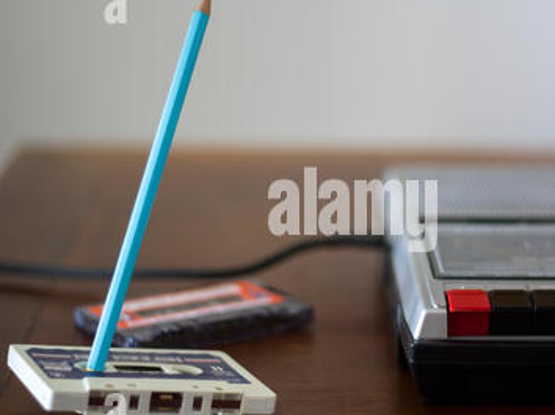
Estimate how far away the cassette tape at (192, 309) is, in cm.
85.8
